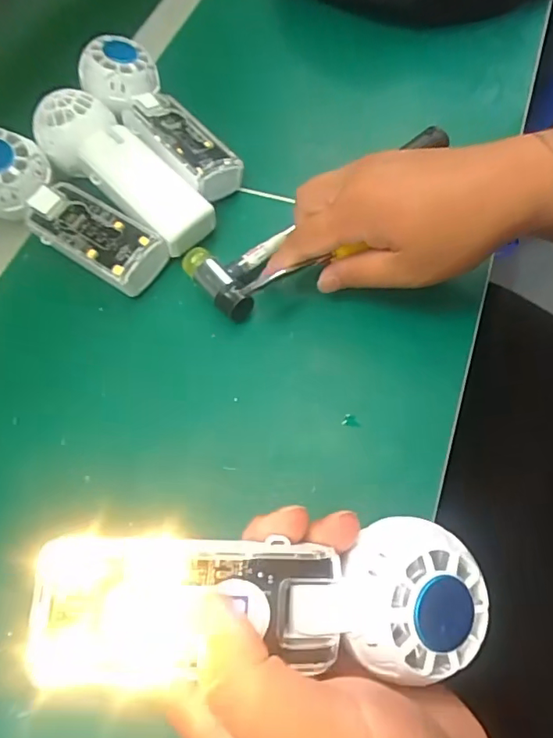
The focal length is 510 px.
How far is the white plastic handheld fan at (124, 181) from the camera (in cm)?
39.1
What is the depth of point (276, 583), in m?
0.18
